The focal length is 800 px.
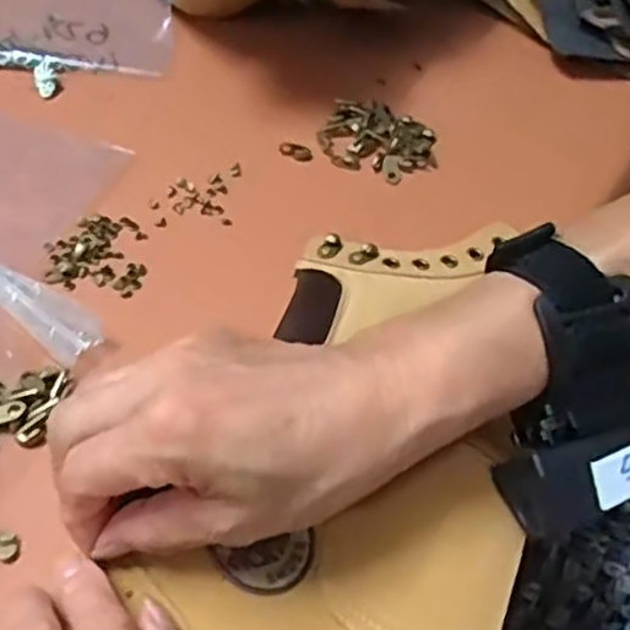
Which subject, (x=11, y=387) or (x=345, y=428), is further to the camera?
(x=11, y=387)

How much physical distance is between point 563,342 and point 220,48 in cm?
37.7

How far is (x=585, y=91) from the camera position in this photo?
1.861 ft

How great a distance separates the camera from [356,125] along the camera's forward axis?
0.496m

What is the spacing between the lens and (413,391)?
0.259 m

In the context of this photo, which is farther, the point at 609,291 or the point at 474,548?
the point at 474,548

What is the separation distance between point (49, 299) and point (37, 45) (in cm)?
25.0

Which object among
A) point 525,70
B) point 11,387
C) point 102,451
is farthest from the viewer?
point 525,70

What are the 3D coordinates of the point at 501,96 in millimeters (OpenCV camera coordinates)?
(132, -155, 565)

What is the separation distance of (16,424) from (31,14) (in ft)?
1.168

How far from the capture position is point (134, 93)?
0.501m

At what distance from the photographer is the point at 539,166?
22.85 inches

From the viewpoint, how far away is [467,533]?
295 mm

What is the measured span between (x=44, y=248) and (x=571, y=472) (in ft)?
0.888

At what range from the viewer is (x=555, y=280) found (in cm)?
26.7

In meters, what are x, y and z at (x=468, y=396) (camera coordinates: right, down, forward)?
(0.050, 0.026, 0.262)

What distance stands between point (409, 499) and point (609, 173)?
367 mm

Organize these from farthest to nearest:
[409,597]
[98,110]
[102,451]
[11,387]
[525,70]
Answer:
[525,70] > [98,110] > [11,387] > [409,597] > [102,451]

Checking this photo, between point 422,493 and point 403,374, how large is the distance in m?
0.066

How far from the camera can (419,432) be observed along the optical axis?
0.258 meters

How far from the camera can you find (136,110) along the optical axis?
0.488 metres

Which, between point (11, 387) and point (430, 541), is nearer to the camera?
point (430, 541)

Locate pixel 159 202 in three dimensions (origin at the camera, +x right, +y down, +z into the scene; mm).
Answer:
(-85, -62, 435)
